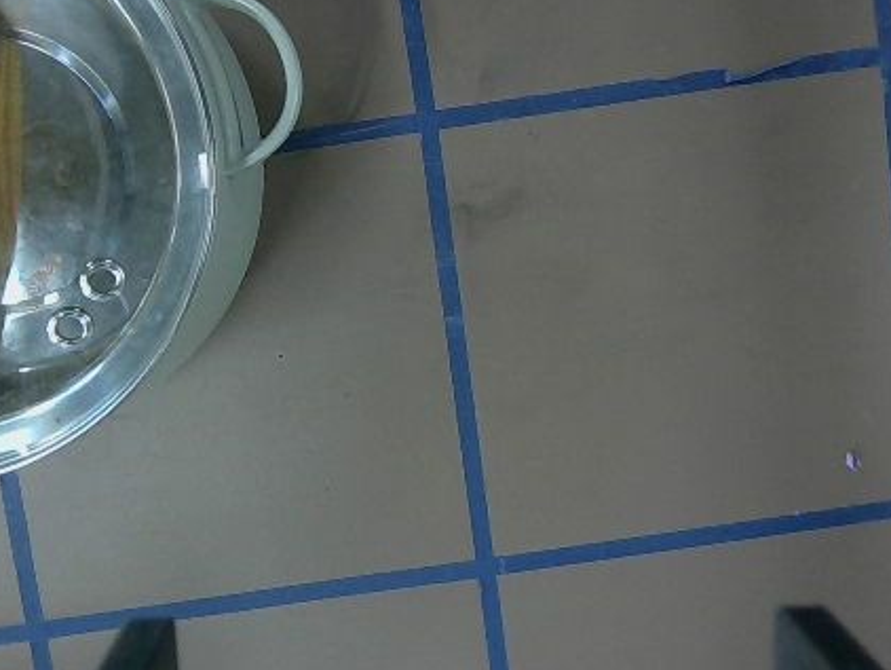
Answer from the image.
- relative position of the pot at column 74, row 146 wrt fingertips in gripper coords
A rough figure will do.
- 6 inches left, 3 inches up and 10 inches forward.
